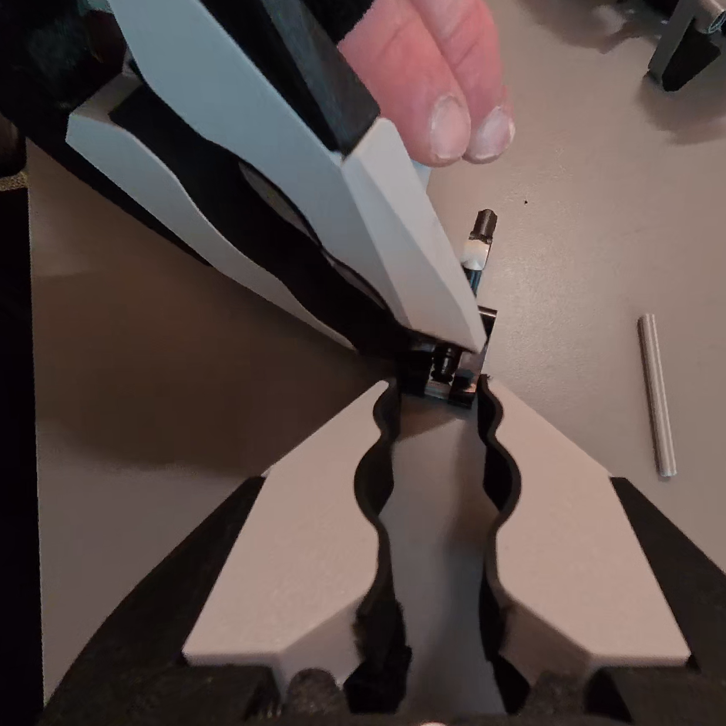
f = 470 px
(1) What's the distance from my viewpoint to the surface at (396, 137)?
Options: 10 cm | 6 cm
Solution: 10 cm
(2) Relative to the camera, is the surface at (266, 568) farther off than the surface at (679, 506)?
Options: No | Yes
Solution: No
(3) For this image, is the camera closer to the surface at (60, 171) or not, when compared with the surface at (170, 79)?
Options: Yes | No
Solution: No
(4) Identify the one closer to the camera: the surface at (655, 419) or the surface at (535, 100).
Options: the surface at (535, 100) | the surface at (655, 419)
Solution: the surface at (655, 419)
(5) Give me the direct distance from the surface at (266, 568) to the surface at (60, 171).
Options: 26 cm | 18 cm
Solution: 18 cm
